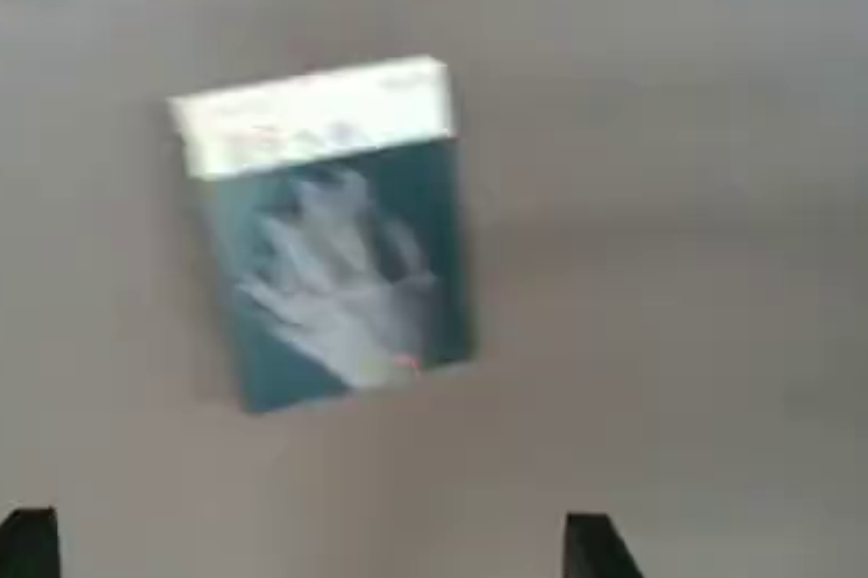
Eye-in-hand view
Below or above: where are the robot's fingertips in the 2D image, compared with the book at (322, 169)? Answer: Below.
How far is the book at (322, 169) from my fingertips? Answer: 40.1 cm.
